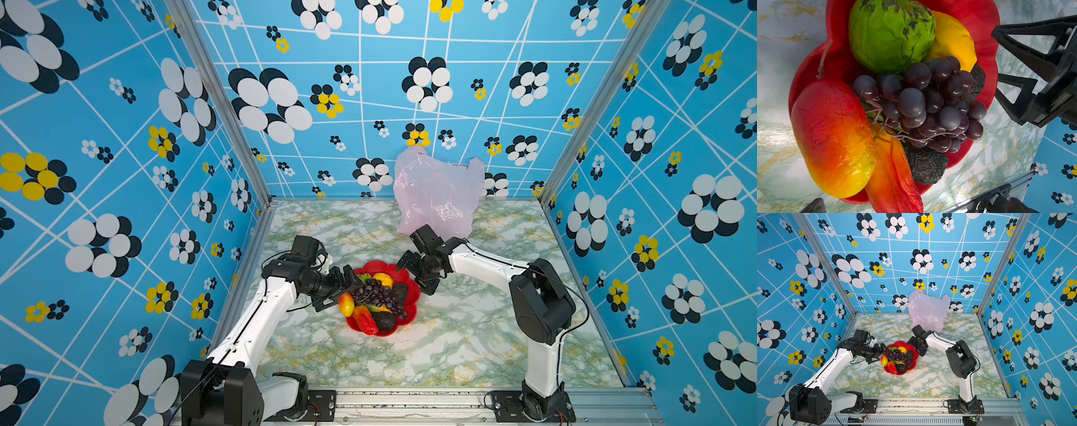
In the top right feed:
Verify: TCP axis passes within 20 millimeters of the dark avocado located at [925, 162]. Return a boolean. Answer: False
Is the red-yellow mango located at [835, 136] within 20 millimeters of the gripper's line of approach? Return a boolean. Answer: False
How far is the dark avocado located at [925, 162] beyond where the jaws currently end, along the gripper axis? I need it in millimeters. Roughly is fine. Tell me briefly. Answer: About 67 millimeters, forward only.
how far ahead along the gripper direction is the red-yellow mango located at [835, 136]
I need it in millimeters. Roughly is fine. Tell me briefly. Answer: Approx. 30 millimeters.
